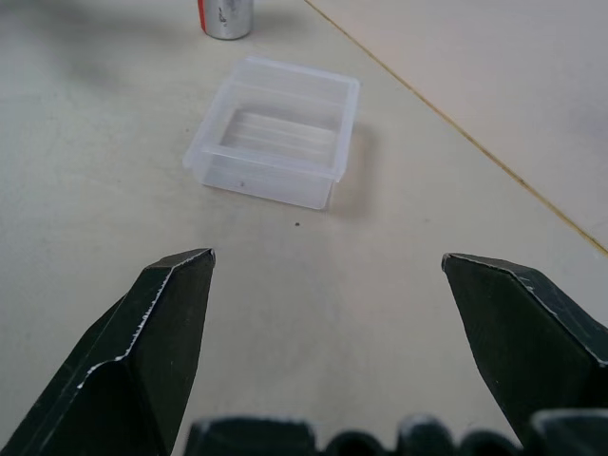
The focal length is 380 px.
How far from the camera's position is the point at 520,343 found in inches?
2.79

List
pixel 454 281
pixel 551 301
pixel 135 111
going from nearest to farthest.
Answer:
pixel 551 301 < pixel 454 281 < pixel 135 111

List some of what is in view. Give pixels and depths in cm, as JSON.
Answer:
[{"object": "box", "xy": [275, 127], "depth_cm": 29.6}]

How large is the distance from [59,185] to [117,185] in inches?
1.42

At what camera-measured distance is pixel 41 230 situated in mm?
222

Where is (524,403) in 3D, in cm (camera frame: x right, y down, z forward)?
(4.2, 3.3, 7.0)

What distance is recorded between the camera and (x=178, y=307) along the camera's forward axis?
0.244ft

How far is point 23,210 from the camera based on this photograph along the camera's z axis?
0.23 metres

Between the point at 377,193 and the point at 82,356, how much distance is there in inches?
9.15

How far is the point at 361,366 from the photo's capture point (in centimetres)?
18.5

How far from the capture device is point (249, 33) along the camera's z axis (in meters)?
0.37

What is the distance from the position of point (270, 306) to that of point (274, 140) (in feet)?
0.45

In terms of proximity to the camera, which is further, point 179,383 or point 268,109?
point 268,109

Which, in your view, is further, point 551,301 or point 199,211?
point 199,211

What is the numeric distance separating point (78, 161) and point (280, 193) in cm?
14.3

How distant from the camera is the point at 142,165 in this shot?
26.2 cm

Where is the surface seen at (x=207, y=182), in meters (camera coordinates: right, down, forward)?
(-0.062, -0.030, 0.251)

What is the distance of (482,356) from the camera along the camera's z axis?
8.4cm
